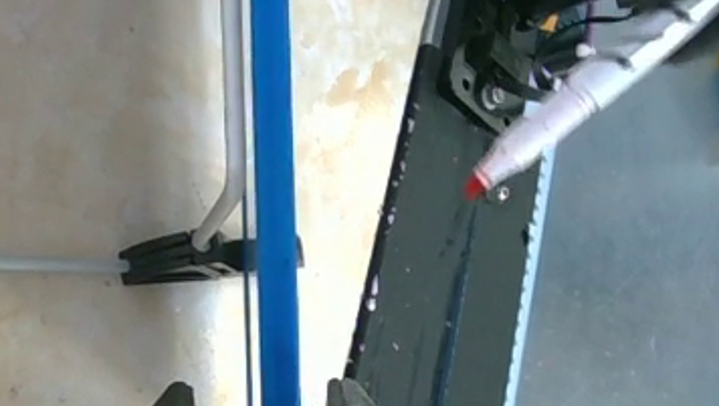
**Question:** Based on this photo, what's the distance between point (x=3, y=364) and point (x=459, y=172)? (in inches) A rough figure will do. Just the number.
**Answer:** 11

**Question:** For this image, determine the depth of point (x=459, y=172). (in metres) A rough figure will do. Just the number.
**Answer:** 0.49

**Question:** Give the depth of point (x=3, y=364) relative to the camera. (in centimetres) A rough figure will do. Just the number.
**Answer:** 28

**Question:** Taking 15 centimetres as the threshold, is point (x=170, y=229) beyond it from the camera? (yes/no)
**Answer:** yes

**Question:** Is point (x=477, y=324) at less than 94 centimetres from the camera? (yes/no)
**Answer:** yes

